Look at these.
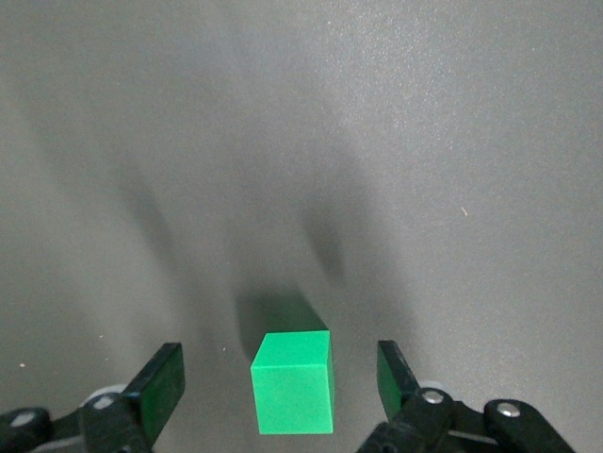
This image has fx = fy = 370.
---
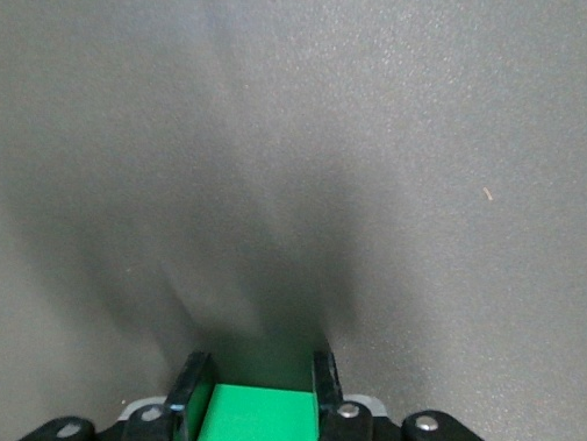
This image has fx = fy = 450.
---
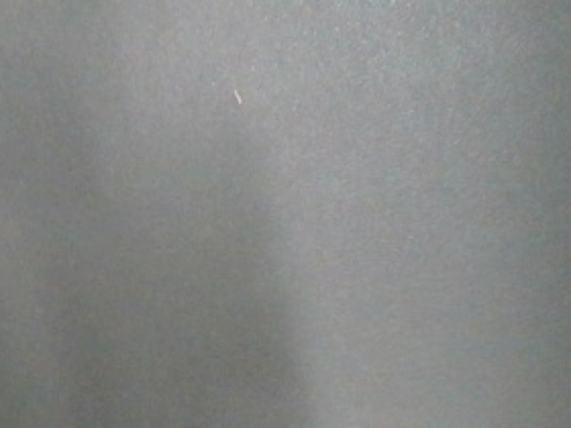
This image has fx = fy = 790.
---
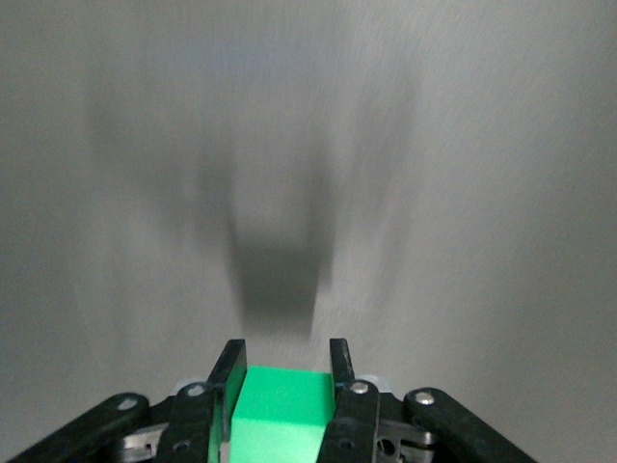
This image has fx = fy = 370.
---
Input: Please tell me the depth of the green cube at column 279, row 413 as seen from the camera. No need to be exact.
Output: About 12 centimetres from the camera.
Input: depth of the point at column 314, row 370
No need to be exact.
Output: I'd say 20 centimetres.
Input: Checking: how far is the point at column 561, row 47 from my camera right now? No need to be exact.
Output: Roughly 16 centimetres.
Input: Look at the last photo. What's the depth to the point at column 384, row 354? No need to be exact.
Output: It's 20 centimetres away.
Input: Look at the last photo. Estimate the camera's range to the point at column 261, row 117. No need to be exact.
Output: 17 centimetres from the camera.
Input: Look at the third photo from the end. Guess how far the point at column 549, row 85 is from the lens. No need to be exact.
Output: The point at column 549, row 85 sits about 14 centimetres away.
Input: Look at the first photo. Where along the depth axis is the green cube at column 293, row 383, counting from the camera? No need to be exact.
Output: Around 16 centimetres.
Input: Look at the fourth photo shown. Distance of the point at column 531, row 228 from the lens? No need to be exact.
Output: It's 18 centimetres away.
